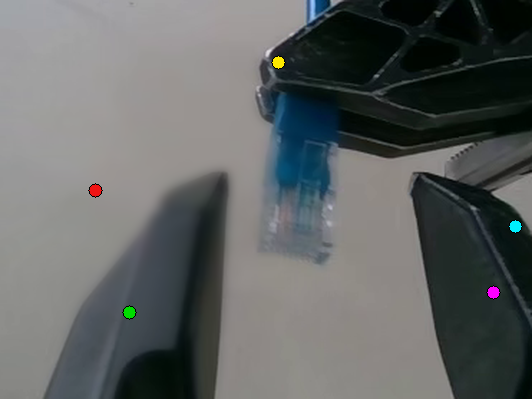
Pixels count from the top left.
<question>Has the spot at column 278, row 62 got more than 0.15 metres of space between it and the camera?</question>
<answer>Nope</answer>
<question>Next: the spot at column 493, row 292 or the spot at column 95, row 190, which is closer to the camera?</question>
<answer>The spot at column 493, row 292</answer>
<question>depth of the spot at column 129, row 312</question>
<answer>0.066 metres</answer>
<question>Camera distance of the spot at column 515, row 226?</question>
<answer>0.085 metres</answer>
